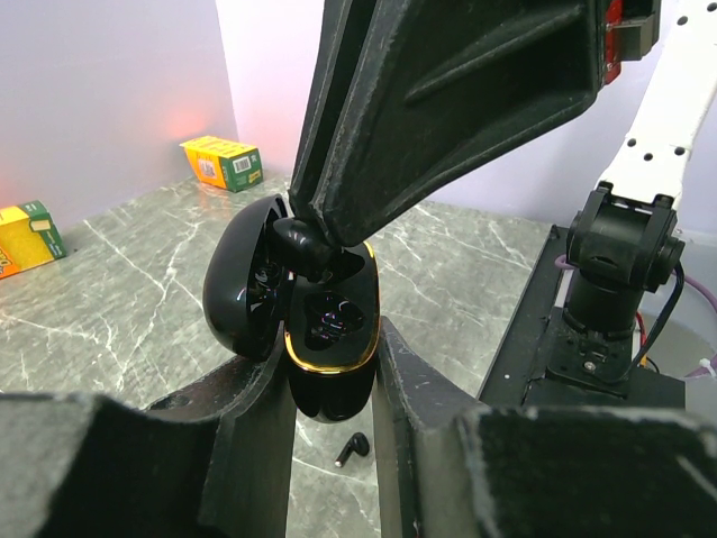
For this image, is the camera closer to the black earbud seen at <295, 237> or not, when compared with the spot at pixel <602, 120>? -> yes
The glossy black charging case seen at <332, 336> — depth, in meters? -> About 0.107 meters from the camera.
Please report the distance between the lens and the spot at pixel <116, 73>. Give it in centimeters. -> About 72.9 centimeters.
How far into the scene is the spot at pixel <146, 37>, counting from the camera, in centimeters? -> It's about 75.2 centimeters away.
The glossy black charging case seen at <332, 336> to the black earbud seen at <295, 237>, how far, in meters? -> About 0.026 meters.
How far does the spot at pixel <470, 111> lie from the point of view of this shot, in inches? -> Depth: 4.3 inches.
